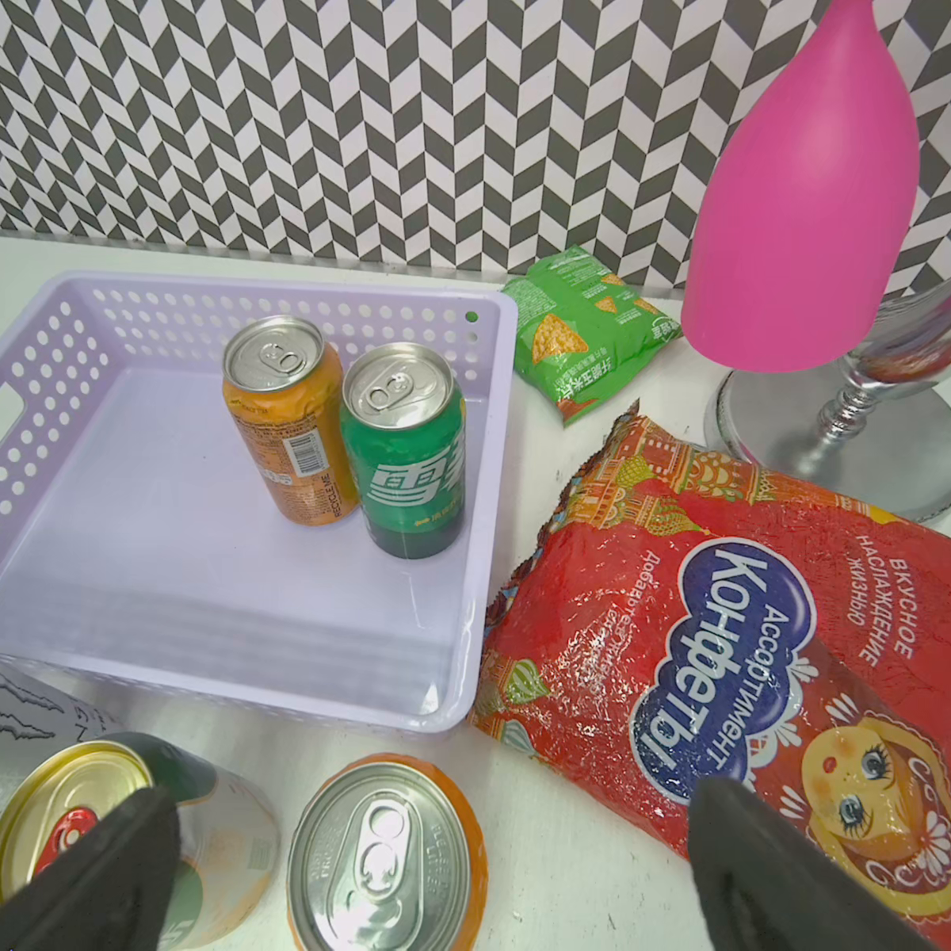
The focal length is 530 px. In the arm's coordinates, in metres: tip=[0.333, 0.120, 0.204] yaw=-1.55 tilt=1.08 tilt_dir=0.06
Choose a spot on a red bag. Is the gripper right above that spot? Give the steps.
Red bag: at (742, 628)
Going straight down, the gripper lands at: (424, 845)
Error right in the picture ≈ 0.150 m
Error up in the picture ≈ 0.090 m
Picture right, in the arm's axes = (cos(yaw), sin(yaw)) = (cos(-1.55), sin(-1.55)) = (0.021, -1.000)
Picture up, in the arm's axes = (-sin(yaw), cos(yaw)) = (1.000, 0.021)
Move = error right × picture right + error up × picture up = 0.150 × (0.021, -1.000) + 0.090 × (1.000, 0.021) = (0.093, -0.148) m
Goal = tip + move = (0.333, 0.120) + (0.093, -0.148) = (0.426, -0.028) m
Distance to move = √(0.093² + (-0.148)²) = 0.175 m
Lined up (within 0.02 m)? 0.175 ≥ 0.02, so no
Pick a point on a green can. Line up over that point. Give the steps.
Green can: at (404, 404)
Going straight down, the gripper lands at: (424, 845)
Error right in the picture ≈ -0.007 m
Error up in the picture ≈ 0.168 m
Picture right, in the arm's axes = (cos(yaw), sin(yaw)) = (cos(-1.55), sin(-1.55)) = (0.021, -1.000)
Picture up, in the arm's axes = (-sin(yaw), cos(yaw)) = (1.000, 0.021)
Move = error right × picture right + error up × picture up = -0.007 × (0.021, -1.000) + 0.168 × (1.000, 0.021) = (0.168, 0.011) m
Goal = tip + move = (0.333, 0.120) + (0.168, 0.011) = (0.501, 0.131) m
Distance to move = √(0.168² + 0.011²) = 0.168 m
Lined up before moving (within 0.02 m)? 0.168 ≥ 0.02, so no
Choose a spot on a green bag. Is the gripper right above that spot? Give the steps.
Green bag: at (590, 331)
Going straight down, the gripper lands at: (424, 845)
Error right in the picture ≈ 0.124 m
Error up in the picture ≈ 0.313 m
Picture right, in the arm's axes = (cos(yaw), sin(yaw)) = (cos(-1.55), sin(-1.55)) = (0.021, -1.000)
Picture up, in the arm's axes = (-sin(yaw), cos(yaw)) = (1.000, 0.021)
Move = error right × picture right + error up × picture up = 0.124 × (0.021, -1.000) + 0.313 × (1.000, 0.021) = (0.316, -0.117) m
Goal = tip + move = (0.333, 0.120) + (0.316, -0.117) = (0.649, 0.003) m
Distance to move = √(0.316² + (-0.117)²) = 0.337 m
Lined up (within 0.02 m)? 0.337 ≥ 0.02, so no
